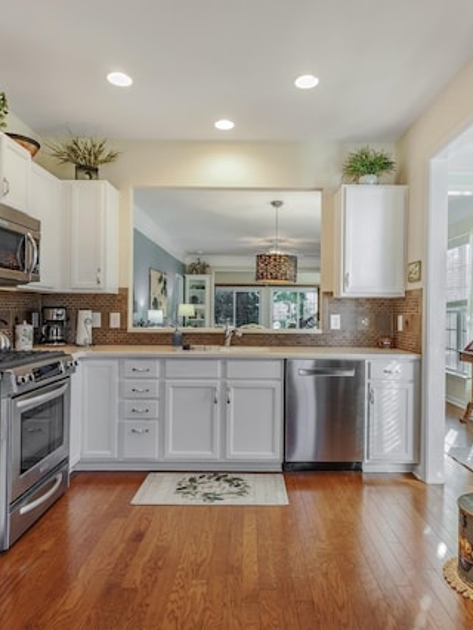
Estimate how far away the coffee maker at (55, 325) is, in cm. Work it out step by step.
Edges: (53, 306), (53, 344)
True span ≈ 32.1 cm
Apparent span = 344 - 306 = 38 px
Focal length ≈ 450 px
Depth = focal length * true span / apparent span = 450 * 32.1 / 38 = 380.1 cm
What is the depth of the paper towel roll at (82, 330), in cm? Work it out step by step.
Edges: (84, 309), (83, 346)
True span ≈ 31.0 cm
Apparent span = sqrt((84 - 83)^2 + (346 - 309)^2) = 37 px
Depth = focal length * true span / apparent span = 450 * 31.0 / 37 = 377.0 cm
